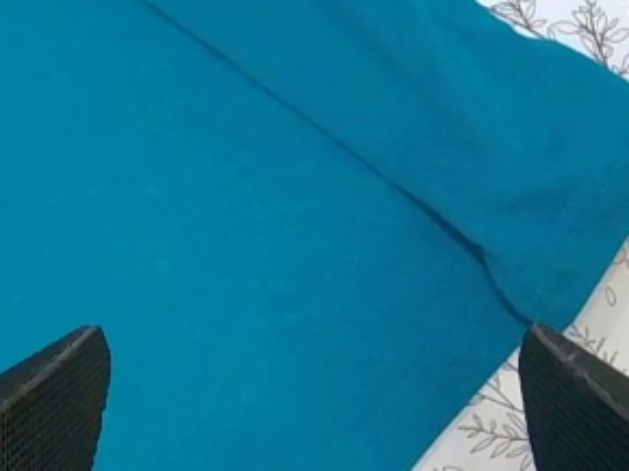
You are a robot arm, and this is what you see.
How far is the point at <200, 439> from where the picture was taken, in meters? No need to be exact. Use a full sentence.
Looking through the camera, the point at <200, 439> is about 0.29 metres away.
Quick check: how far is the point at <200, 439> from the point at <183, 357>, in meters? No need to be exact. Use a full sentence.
The 3D distance between the point at <200, 439> and the point at <183, 357> comes to 0.03 metres.
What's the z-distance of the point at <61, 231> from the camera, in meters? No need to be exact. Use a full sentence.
The picture puts the point at <61, 231> at a depth of 0.32 metres.
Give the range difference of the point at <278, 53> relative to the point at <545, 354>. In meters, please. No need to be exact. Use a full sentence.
Compared with the point at <545, 354>, the point at <278, 53> is farther from the lens by 0.18 metres.
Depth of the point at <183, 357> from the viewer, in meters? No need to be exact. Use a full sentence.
The camera sees the point at <183, 357> at a depth of 0.30 metres.
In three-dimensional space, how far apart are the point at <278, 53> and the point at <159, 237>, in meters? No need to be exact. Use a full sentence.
The point at <278, 53> and the point at <159, 237> are 0.08 metres apart.
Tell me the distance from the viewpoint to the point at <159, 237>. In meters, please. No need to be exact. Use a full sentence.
The distance between the camera and the point at <159, 237> comes out to 0.31 metres.
